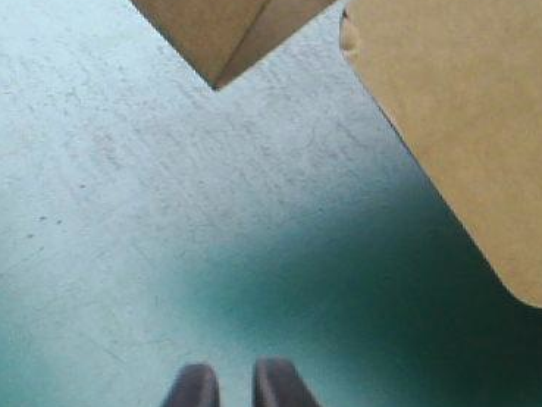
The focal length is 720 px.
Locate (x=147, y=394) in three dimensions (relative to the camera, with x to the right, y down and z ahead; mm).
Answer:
(-54, 84, 315)

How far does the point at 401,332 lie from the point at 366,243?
5.4cm

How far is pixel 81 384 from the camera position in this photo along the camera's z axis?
0.32 m

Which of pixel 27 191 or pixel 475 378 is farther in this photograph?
pixel 27 191

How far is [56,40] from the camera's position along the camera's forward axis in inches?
20.62

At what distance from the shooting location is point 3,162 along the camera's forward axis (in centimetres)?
43.4

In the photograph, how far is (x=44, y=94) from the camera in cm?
47.8

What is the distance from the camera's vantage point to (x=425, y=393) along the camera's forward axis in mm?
305

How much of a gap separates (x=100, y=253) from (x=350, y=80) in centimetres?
19.0

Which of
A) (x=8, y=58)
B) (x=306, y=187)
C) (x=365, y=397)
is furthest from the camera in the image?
(x=8, y=58)

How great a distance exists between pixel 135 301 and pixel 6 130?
17.4 cm

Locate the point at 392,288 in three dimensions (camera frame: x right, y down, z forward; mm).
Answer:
(57, 40, 343)

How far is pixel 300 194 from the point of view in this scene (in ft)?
1.28

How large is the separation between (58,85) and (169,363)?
0.790 feet

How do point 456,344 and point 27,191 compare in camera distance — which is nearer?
point 456,344

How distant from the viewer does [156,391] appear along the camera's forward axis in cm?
31.5

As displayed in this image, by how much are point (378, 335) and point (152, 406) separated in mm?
104

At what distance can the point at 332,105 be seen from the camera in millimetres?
441

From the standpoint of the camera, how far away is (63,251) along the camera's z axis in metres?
0.38

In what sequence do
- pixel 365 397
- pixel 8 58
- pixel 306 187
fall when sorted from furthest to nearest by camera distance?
pixel 8 58 > pixel 306 187 > pixel 365 397

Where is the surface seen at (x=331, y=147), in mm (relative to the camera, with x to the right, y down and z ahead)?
(34, -32, 415)

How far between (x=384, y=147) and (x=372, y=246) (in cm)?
7.3
